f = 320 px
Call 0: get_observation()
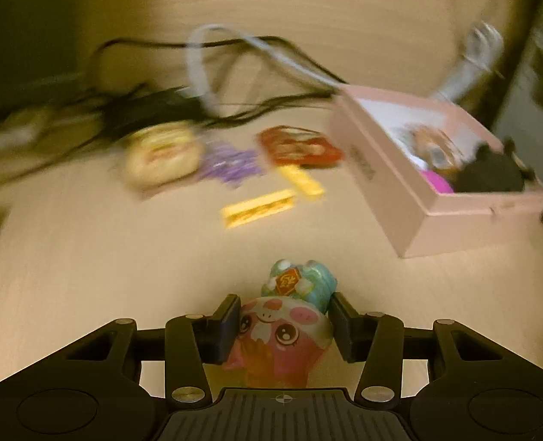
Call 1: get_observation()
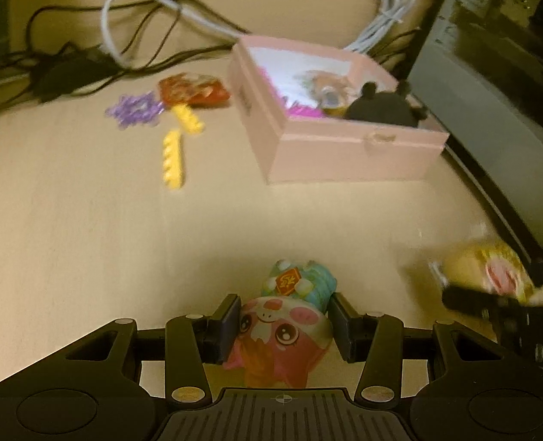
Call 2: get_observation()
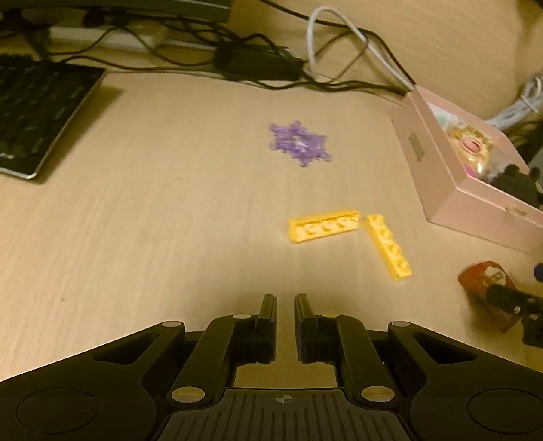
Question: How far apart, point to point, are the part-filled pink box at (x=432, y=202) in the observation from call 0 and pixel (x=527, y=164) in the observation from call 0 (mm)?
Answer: 308

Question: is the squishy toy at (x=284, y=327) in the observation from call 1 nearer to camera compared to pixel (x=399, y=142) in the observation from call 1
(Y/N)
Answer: Y

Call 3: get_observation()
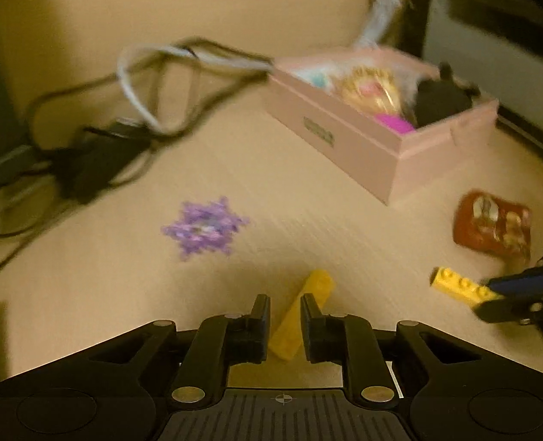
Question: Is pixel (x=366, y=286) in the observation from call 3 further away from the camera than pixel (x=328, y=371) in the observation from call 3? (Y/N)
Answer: Y

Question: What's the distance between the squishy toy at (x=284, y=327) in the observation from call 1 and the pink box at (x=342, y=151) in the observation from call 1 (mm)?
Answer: 202

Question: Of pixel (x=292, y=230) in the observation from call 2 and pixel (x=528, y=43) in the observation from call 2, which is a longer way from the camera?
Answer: pixel (x=528, y=43) in the observation from call 2

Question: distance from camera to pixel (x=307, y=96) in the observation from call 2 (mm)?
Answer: 377

